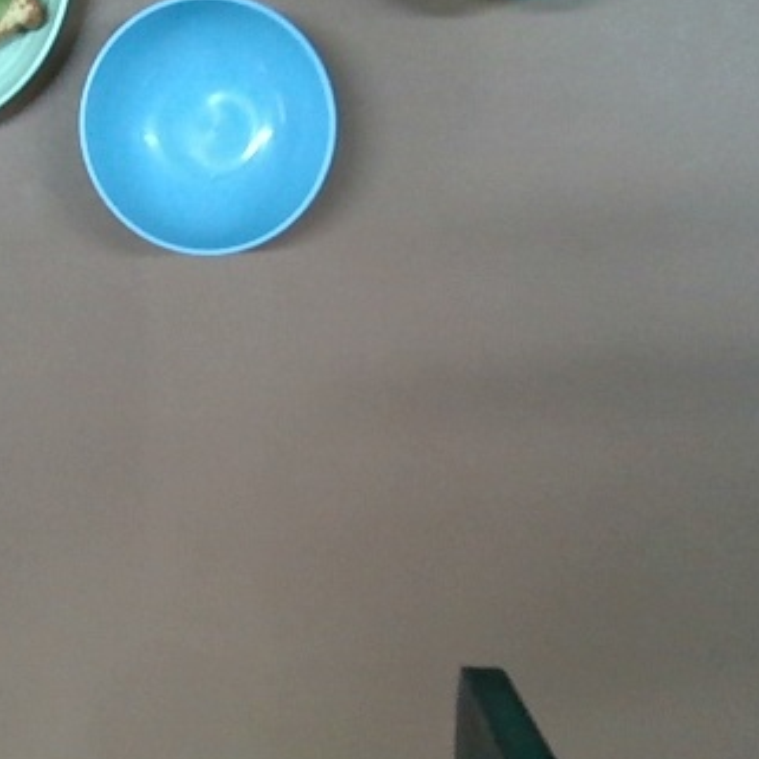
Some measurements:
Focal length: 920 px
In the camera picture, the vertical way to aim at the blue bowl @ (209, 117) is up.
